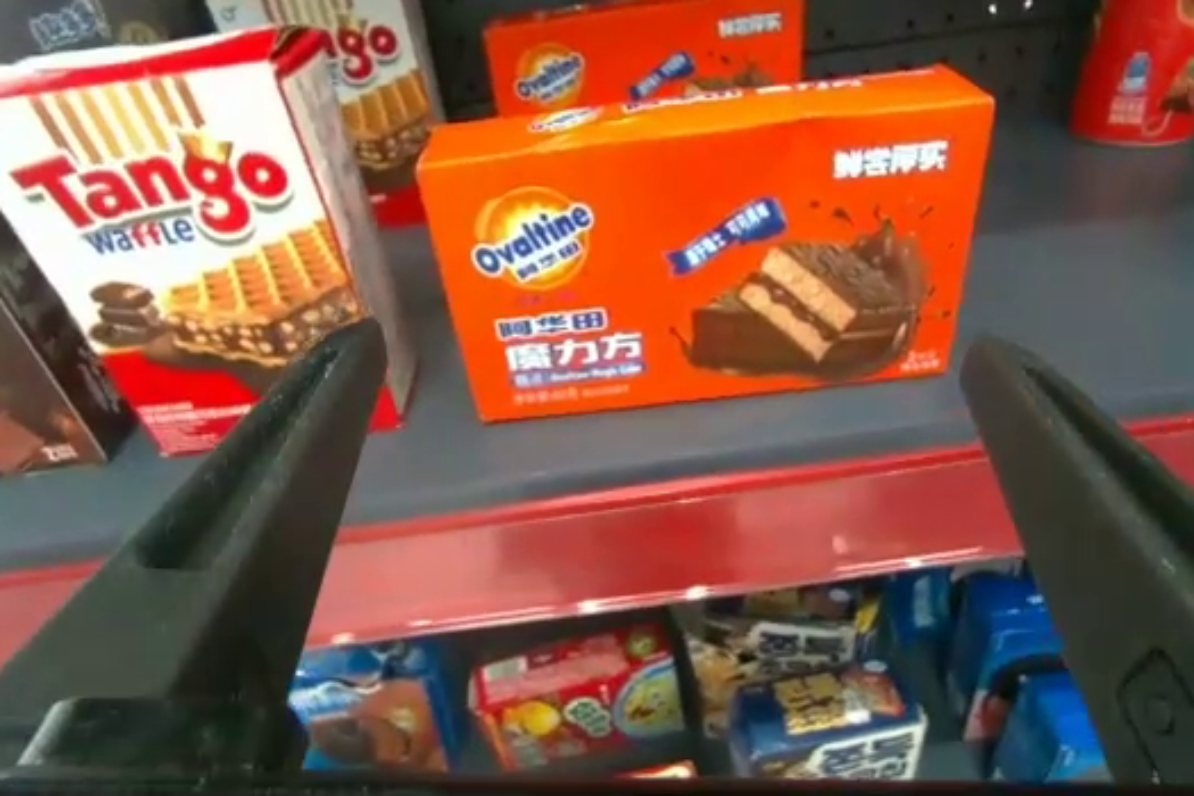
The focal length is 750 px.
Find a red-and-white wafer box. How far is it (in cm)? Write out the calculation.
Pixel: (171, 228)
Endpoints: (53, 284), (364, 202)
Apparent size = √((364 − 53)² + (284 − 202)²) = 322 px
Real size ≈ 10.1 cm
Distance from the camera = focal length × real size / apparent size = 750 × 10.1 / 322 = 23.5 cm
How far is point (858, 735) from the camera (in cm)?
43.9
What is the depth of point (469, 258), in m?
0.246
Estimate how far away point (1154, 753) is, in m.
0.079
